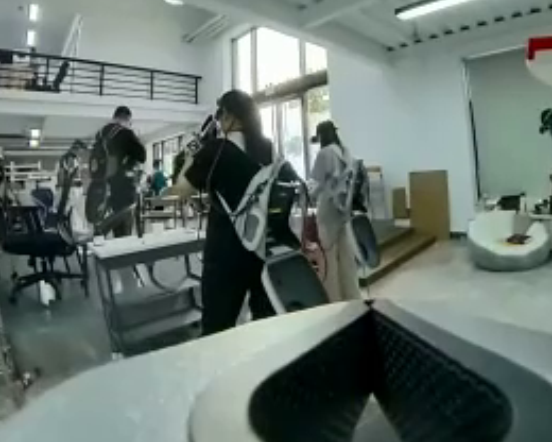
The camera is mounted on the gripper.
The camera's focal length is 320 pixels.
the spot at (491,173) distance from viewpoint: 386 cm
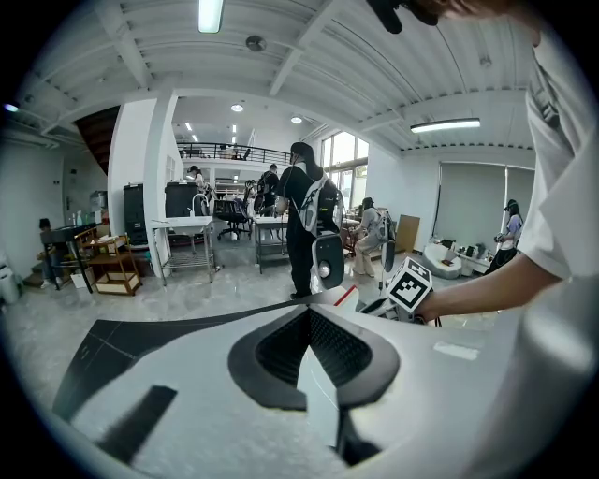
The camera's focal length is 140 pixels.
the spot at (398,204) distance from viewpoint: 385 cm
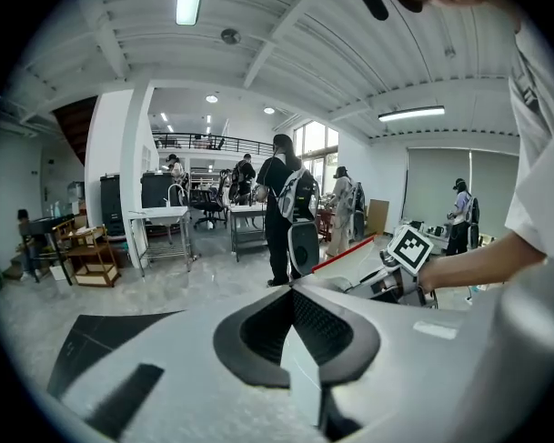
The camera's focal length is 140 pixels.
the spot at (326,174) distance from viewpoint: 519 cm
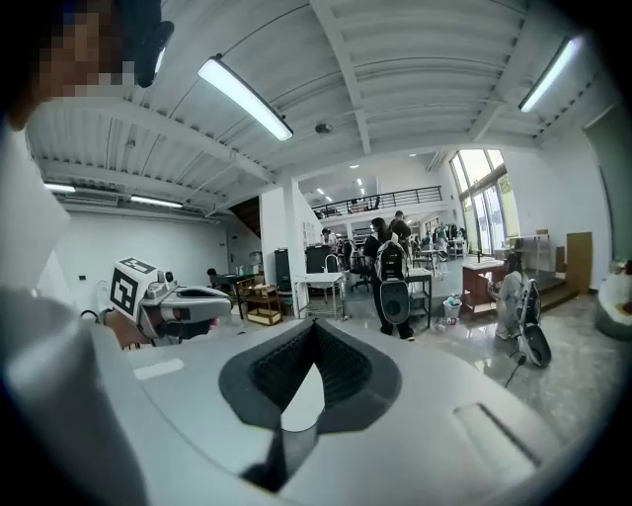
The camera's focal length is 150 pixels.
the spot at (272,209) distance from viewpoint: 351 cm
